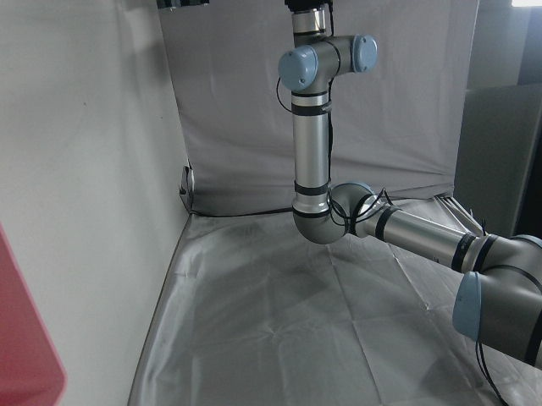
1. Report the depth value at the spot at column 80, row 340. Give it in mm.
590 mm
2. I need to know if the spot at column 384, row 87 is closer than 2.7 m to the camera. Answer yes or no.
yes
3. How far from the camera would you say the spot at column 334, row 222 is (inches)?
36 in
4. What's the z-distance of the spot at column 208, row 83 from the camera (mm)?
1226 mm
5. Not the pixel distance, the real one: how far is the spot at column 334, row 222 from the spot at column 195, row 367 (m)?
0.44 m
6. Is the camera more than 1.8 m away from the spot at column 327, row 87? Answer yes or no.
no
